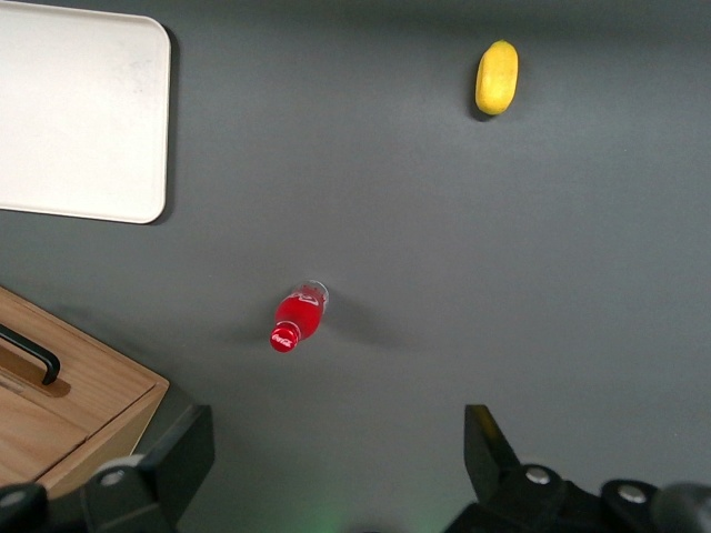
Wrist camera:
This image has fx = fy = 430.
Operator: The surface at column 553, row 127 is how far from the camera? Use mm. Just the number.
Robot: 560
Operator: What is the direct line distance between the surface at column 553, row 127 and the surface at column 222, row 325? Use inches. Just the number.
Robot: 21.0
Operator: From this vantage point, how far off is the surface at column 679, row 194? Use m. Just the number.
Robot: 0.572
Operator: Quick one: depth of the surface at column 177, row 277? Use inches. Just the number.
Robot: 24.1
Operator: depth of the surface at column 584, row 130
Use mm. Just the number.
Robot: 560
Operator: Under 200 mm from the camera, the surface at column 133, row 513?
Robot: Yes
